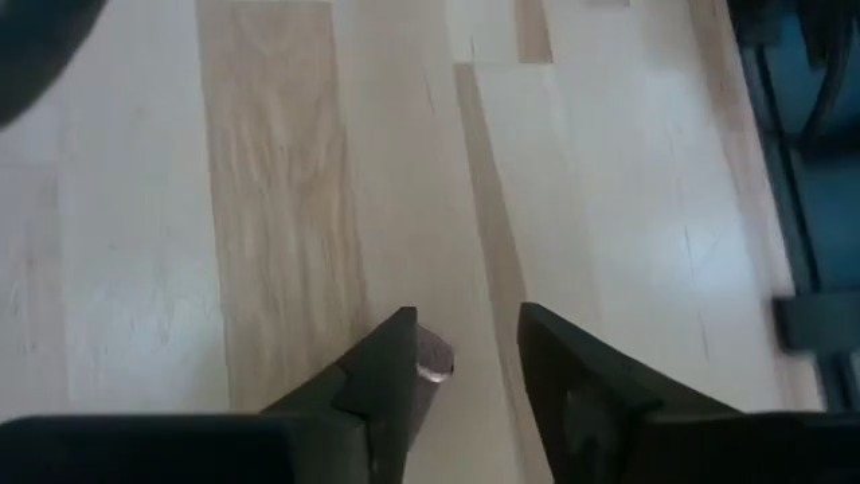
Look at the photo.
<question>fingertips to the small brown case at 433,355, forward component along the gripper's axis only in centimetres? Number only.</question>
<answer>2.7</answer>
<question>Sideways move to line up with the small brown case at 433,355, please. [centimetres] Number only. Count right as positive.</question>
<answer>-1.0</answer>
